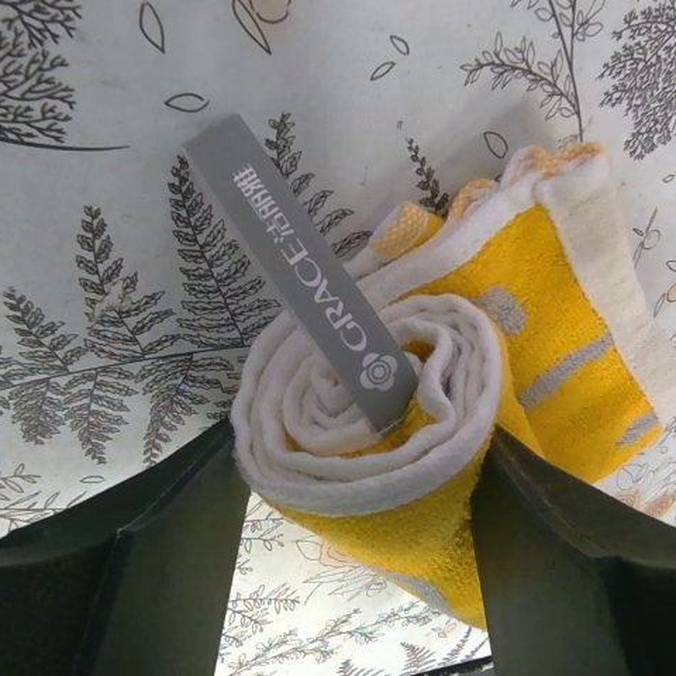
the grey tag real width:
12 mm
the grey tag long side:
61 mm
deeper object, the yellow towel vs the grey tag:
the yellow towel
